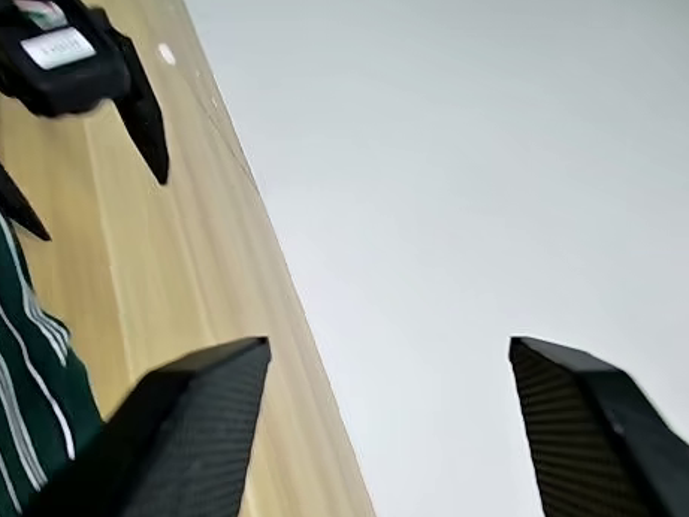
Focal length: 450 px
Compare the surface at <6, 36> with the surface at <573, 498>: which one is closer to the camera?
=> the surface at <573, 498>
Report the point-to-point distance between the surface at <169, 350> and the surface at <6, 36>.
=> approximately 0.220 metres
Could you estimate how far the surface at <619, 478> is from the camera?
=> approximately 0.058 metres
Distance of the surface at <114, 475> from the lens?
=> approximately 0.055 metres
